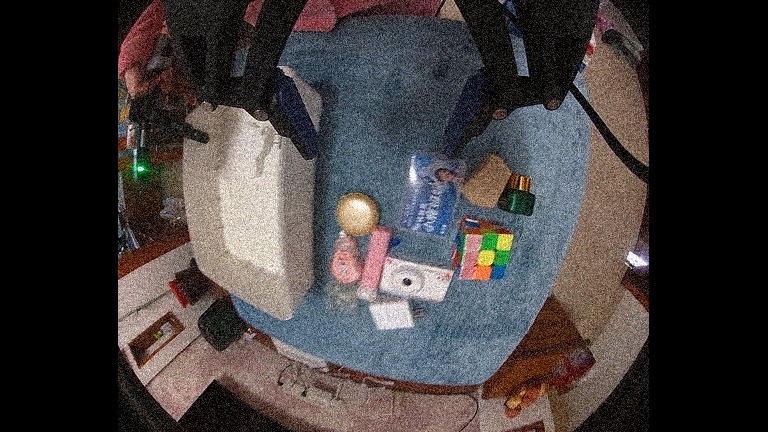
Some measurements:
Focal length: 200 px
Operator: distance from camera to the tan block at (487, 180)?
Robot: 20 centimetres
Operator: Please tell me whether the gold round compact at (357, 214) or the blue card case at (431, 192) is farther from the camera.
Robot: the gold round compact
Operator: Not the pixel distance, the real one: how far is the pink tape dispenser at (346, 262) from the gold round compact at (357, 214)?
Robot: 7 centimetres
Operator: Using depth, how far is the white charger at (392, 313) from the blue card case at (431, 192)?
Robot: 17 centimetres
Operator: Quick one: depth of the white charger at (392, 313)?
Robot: 26 centimetres
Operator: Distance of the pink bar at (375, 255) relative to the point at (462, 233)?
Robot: 11 centimetres
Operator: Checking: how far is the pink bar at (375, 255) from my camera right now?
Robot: 25 centimetres
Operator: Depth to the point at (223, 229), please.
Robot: 33 centimetres
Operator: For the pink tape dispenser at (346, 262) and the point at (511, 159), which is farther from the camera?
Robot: the pink tape dispenser at (346, 262)
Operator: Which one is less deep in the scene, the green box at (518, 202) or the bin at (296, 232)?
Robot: the green box
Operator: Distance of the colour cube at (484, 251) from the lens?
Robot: 19 centimetres
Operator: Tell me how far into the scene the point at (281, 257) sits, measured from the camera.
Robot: 20 centimetres
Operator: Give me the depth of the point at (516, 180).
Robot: 19 centimetres
